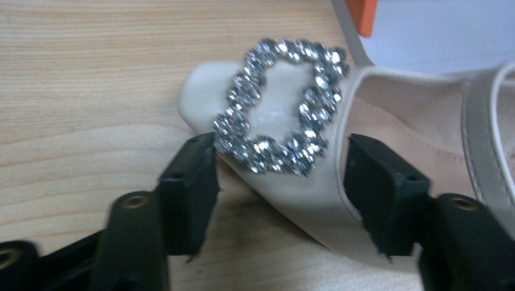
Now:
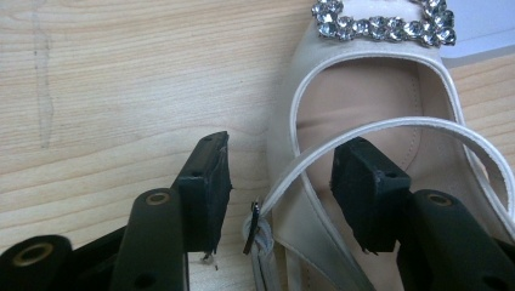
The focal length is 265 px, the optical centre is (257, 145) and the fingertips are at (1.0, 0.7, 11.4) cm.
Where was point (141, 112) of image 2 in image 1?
[81, 103]
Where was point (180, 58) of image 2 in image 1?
[134, 54]
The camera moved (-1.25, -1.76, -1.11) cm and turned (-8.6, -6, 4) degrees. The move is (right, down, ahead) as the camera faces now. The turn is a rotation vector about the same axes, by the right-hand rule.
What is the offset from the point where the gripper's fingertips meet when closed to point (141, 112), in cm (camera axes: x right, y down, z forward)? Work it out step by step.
Match in image 1: (81, 103)
Lens distortion: small
Without the rotation = (81, 103) rotated by (8.6, 6, -4) degrees = (110, 76)
Disparity in y = 76 − 112 = -36 px
Pixels from centre = 76 − 145 = -69 px
Depth = (focal length × move down − pixels from centre × move ahead) ÷ disparity = (265 × (-1.76) − (-69) × (-1.11)) ÷ (-36) = (-466.4 − 76.59) ÷ (-36) = -542.99 ÷ (-36) = 15.1 cm
Right of the camera = (x − centre x) × depth ÷ focal length = (141 − 257) × 15.1 ÷ 265 = -6.6 cm
Down from the camera = (y − centre y) × depth ÷ focal length = (112 − 145) × 15.1 ÷ 265 = -1.9 cm
From the fingertips = (right, down, depth) − fingertips = (-6.6, -1.9, 15.1) − (1.0, 0.7, 11.4) = (-7.6, -2.6, 3.7) cm
Is that point where the fingertips would close? no
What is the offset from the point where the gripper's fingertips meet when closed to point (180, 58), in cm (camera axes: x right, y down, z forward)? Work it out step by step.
Match in image 1: (134, 54)
Lens distortion: small
Without the rotation = (134, 54) rotated by (8.6, 6, -4) degrees = (152, 20)
Disparity in y = 20 − 58 = -38 px
Pixels from centre = 20 − 145 = -125 px
Depth = (focal length × move down − pixels from centre × move ahead) ÷ disparity = (265 × (-1.76) − (-125) × (-1.11)) ÷ (-38) = (-466.4 − 138.75) ÷ (-38) = -605.15 ÷ (-38) = 15.9 cm
Right of the camera = (x − centre x) × depth ÷ focal length = (180 − 257) × 15.9 ÷ 265 = -4.6 cm
Down from the camera = (y − centre y) × depth ÷ focal length = (58 − 145) × 15.9 ÷ 265 = -5.2 cm
From the fingertips = (right, down, depth) − fingertips = (-4.6, -5.2, 15.9) − (1.0, 0.7, 11.4) = (-5.6, -5.9, 4.5) cm
Is that point where the fingertips would close? no
